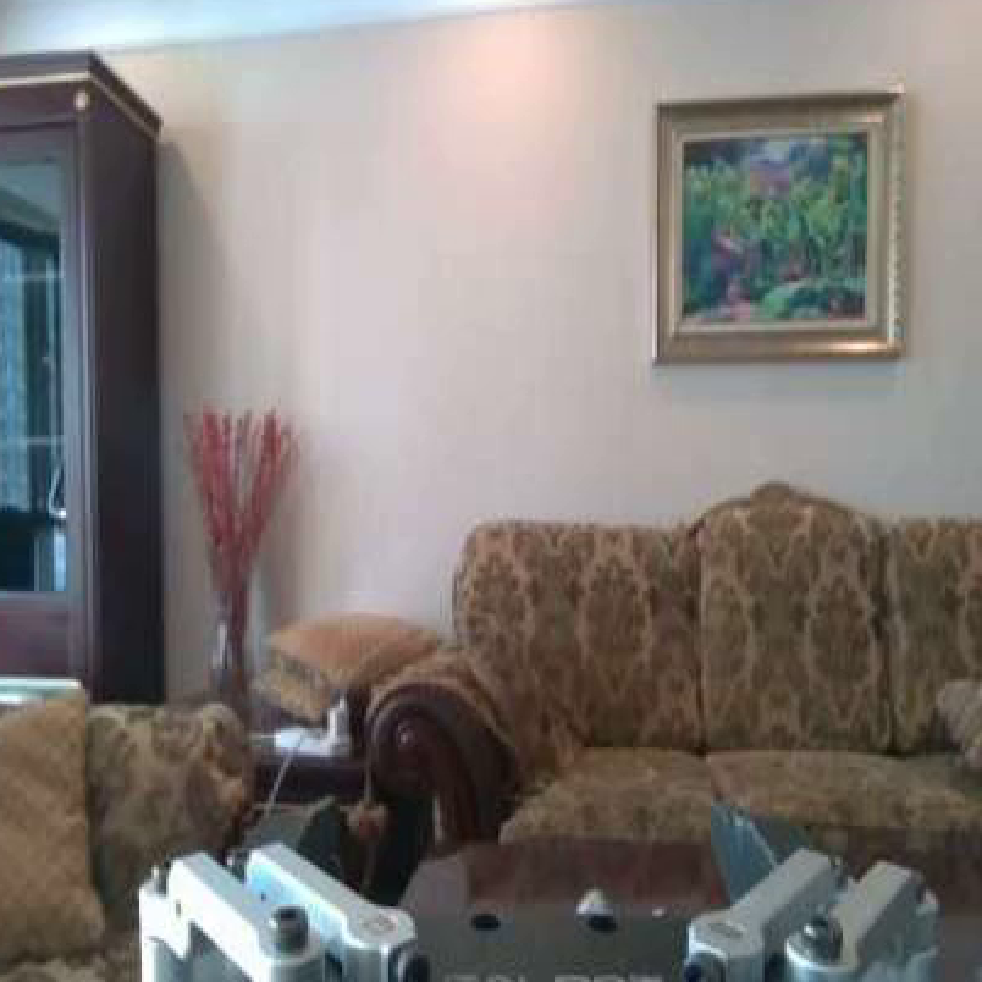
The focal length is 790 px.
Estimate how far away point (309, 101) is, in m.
2.903
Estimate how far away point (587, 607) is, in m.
2.466
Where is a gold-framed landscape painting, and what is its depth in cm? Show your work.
Pixel: (778, 186)
Edges: (658, 225), (902, 225)
Apparent size = 902 - 658 = 244 px
Real size ≈ 80.5 cm
Distance from the camera = focal length * real size / apparent size = 790 * 80.5 / 244 = 260.6 cm
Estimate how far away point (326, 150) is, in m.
2.896
